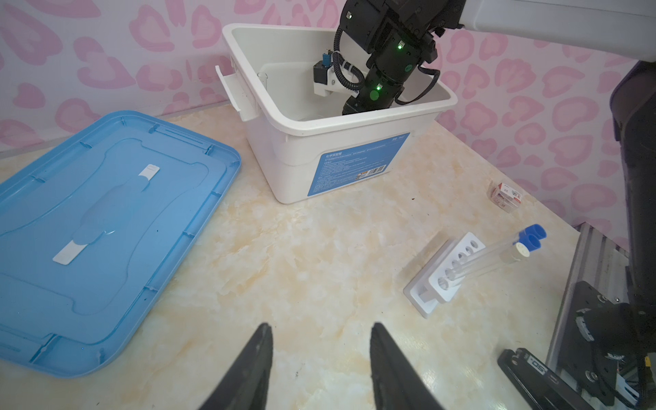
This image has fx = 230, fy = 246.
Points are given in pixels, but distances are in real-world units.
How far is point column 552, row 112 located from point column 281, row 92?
Around 63.9 cm
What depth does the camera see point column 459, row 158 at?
Around 60.0 cm
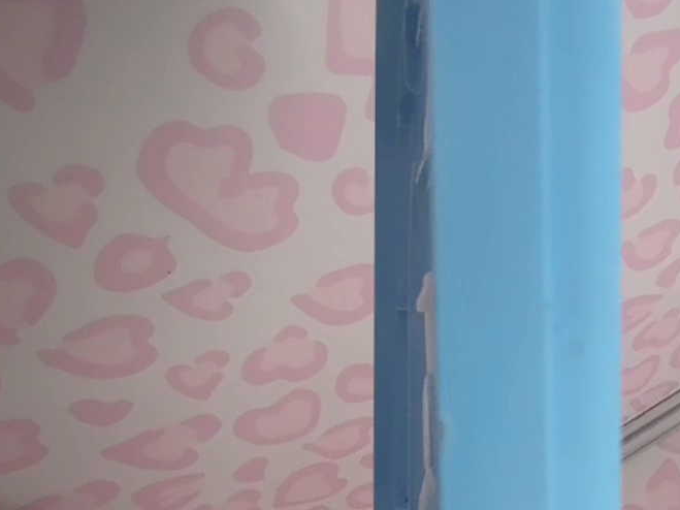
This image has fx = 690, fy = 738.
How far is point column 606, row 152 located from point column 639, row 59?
Around 45.8 cm
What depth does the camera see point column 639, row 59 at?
Around 46.1 cm
